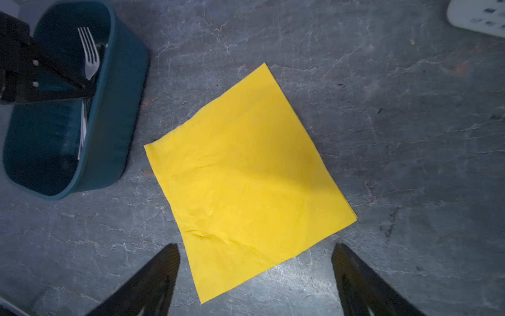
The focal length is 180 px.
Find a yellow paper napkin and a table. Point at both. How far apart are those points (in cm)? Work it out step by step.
Yellow paper napkin: pixel (246, 178), depth ≈ 21.5 cm
Table: pixel (383, 109), depth ≈ 18.6 cm
Difference across the image ≈ 16.1 cm
Depth difference = 21.5 - 18.6 = 2.9 cm
Straight-line distance = √(difference across the image² + depth difference²) = √(16.1² + 2.9²) = 16.4 cm
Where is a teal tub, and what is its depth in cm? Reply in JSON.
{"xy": [114, 109], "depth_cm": 23.0}
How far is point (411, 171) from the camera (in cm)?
17.4
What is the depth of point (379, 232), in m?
0.176
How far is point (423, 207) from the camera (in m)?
0.169
